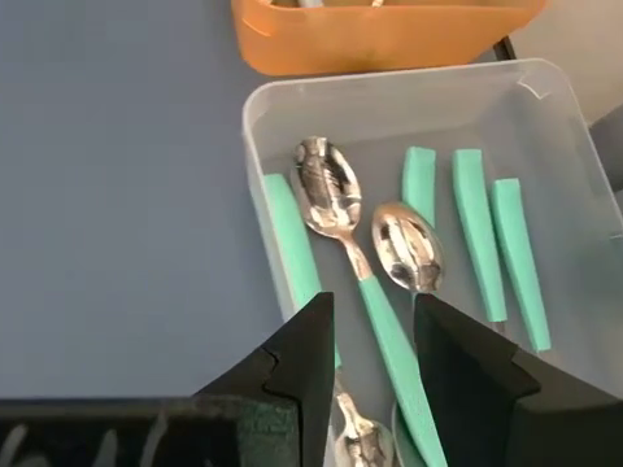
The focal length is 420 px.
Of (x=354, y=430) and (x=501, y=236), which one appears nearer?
(x=354, y=430)

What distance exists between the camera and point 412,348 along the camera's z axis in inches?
8.81

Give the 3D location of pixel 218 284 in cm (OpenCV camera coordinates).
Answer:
(-4.8, 2.7, 22.4)

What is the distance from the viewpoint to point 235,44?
0.849ft

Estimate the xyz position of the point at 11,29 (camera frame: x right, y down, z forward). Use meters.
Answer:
(-0.157, -0.107, 0.230)

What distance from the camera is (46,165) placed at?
0.22 meters

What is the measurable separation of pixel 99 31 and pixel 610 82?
6.074 feet

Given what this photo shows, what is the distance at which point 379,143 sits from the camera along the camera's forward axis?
0.853ft

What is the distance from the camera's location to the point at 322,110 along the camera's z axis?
0.706 feet

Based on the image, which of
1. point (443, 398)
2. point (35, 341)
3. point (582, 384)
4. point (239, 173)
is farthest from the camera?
point (239, 173)

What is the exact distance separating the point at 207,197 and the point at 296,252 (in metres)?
0.06

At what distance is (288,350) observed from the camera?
0.07 meters

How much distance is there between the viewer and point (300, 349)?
0.239 feet

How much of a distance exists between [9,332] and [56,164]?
0.08 meters

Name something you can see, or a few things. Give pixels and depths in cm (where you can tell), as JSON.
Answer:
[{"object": "clear tray", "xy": [557, 143]}, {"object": "teal-handled spoons", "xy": [366, 280], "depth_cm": 22.8}]

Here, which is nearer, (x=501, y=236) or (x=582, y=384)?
(x=582, y=384)

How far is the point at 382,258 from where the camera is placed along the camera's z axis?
0.23 metres

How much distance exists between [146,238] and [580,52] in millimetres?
1839
